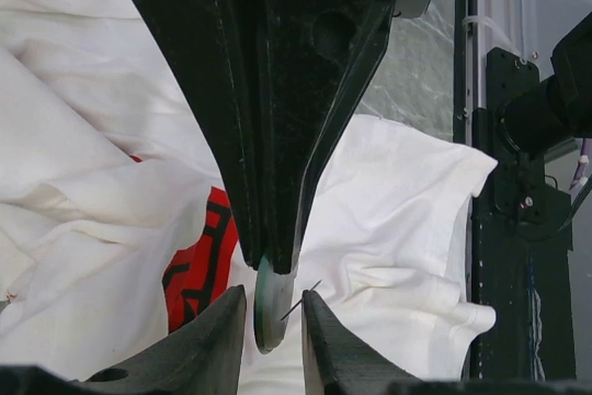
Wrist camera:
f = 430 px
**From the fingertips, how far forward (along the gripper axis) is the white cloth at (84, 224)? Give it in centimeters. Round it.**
8 centimetres

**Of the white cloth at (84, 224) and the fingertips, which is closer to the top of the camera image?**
the white cloth at (84, 224)

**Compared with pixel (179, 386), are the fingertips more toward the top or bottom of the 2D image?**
top

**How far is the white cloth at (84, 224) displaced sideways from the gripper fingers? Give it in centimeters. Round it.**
left 11 centimetres

